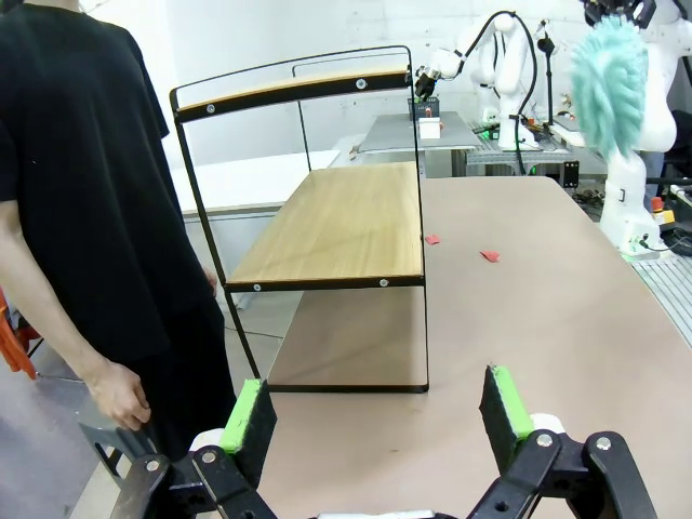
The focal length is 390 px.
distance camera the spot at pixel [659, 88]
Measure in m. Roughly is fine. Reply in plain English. The spot at pixel [659, 88] sits 0.7 meters from the camera.
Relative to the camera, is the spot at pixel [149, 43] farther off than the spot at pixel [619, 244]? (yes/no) Yes.
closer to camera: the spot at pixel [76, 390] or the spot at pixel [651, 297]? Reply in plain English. Weighing the spot at pixel [76, 390] against the spot at pixel [651, 297] for camera distance, the nearer is the spot at pixel [651, 297].
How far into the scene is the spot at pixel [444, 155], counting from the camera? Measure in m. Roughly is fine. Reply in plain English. The spot at pixel [444, 155] appears at a camera distance of 2.8 meters.
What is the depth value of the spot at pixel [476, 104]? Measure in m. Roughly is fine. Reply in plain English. The camera sees the spot at pixel [476, 104] at a depth of 3.1 meters.
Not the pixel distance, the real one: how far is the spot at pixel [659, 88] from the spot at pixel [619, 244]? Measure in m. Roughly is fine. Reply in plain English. Between the spot at pixel [659, 88] and the spot at pixel [619, 244], the distance is 0.4 meters.
